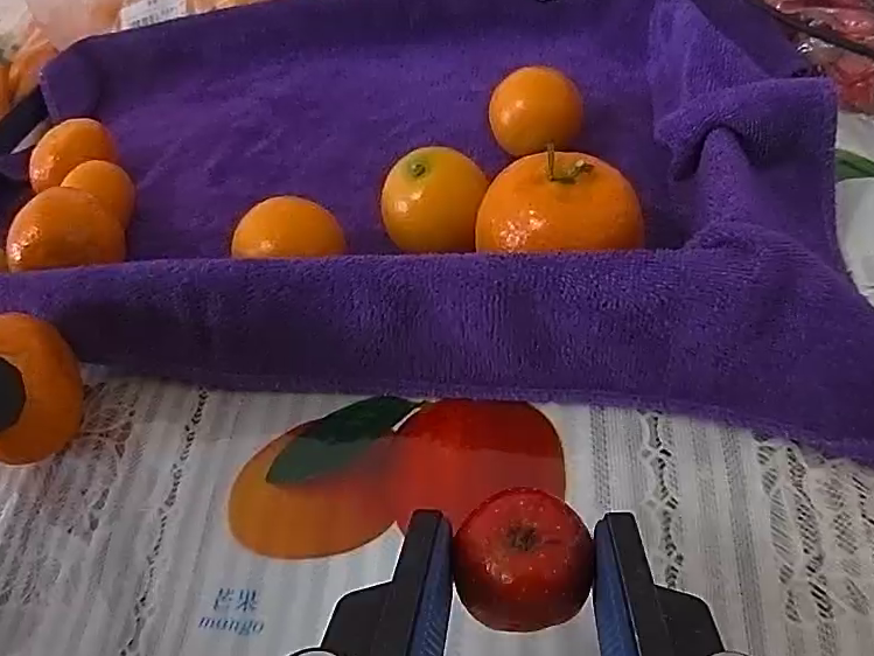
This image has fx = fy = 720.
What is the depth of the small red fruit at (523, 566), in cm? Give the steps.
Physical size ≈ 2.3 cm
Endpoints: (523, 488), (523, 633)
Size in pixels = 633 − 488 = 145 px
Distance = focal length × physical size / size in pixels = 720 × 2.3 / 145 = 11.4 cm
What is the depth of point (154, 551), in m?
0.158
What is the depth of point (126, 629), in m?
0.143
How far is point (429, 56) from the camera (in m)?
0.313
